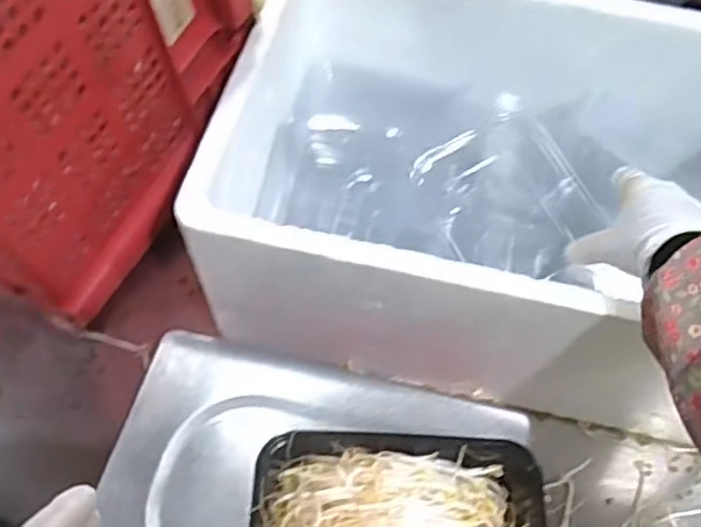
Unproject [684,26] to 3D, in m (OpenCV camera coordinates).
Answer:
(0.285, -0.200, 0.621)

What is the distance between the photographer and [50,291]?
63.7 centimetres

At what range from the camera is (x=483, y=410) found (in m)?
0.53

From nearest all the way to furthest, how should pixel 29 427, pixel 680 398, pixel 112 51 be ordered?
pixel 680 398 < pixel 112 51 < pixel 29 427

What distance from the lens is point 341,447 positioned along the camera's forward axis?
46.0 cm

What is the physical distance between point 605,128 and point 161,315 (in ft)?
1.51

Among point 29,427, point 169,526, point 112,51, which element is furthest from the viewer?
point 29,427

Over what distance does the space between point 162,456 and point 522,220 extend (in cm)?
36.3

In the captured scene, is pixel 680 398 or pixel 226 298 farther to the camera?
pixel 226 298

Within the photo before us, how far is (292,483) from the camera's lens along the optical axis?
458mm

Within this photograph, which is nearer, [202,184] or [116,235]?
[202,184]

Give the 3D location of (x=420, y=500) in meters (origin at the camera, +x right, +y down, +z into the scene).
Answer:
(0.043, 0.146, 0.425)

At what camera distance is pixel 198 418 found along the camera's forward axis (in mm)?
541

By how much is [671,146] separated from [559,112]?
0.376 feet

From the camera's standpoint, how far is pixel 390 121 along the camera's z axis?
0.75 metres

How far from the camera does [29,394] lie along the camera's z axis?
658 mm

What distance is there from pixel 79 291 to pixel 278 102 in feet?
0.82

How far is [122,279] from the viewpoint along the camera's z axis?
0.70 meters

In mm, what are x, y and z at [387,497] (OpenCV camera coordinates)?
(23, 142, 422)

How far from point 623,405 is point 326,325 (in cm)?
27.7

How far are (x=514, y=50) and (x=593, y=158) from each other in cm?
12.4

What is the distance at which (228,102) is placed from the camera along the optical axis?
0.57m

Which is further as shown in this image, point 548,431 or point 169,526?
point 548,431
